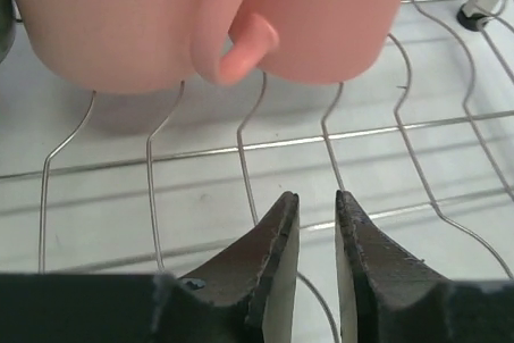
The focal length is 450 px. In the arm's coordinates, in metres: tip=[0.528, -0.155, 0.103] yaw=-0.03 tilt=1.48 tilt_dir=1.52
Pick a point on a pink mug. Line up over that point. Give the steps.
Pink mug: at (128, 11)
Spot straight below the gripper: (292, 275)
Offset right in the image ≈ -0.074 m
Offset up in the image ≈ 0.060 m
Image right, in the arm's axes = (cos(yaw), sin(yaw)) = (cos(-0.03), sin(-0.03)) = (1.000, -0.030)
Image up, in the arm's axes = (-sin(yaw), cos(yaw)) = (0.030, 1.000)
Move = offset right · image right + offset up · image up = -0.074 · (1.000, -0.030) + 0.060 · (0.030, 1.000) = (-0.072, 0.062) m
New position = tip + move = (0.528, -0.155) + (-0.072, 0.062) = (0.456, -0.093) m
Distance to move = √((-0.072)² + 0.062²) = 0.095 m
Already lined up (within 0.02 m)? 0.095 ≥ 0.02, so no
